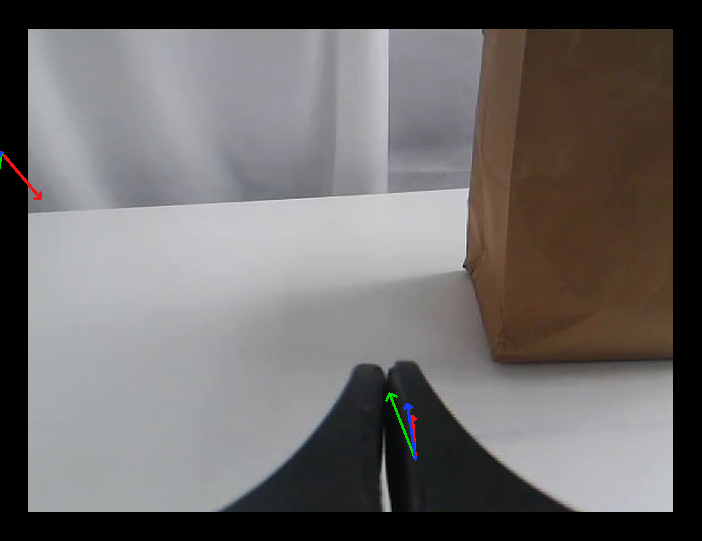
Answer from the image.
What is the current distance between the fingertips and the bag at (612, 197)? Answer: about 26.0 cm
